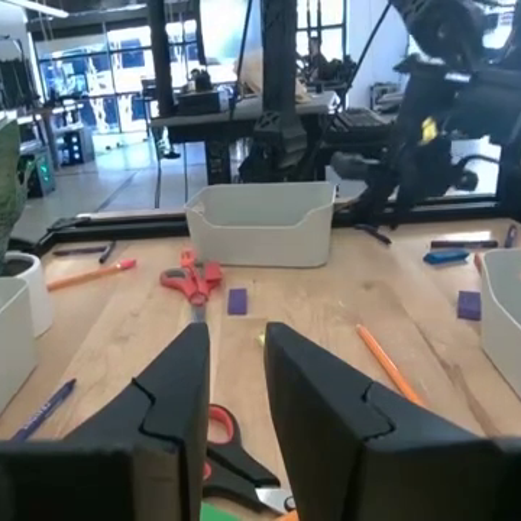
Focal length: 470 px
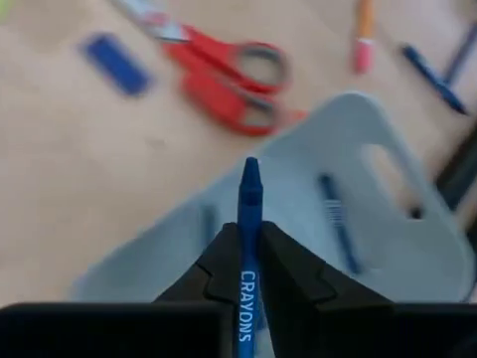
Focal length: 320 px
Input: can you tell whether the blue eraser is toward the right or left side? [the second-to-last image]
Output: right
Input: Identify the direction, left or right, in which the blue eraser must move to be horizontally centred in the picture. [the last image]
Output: right
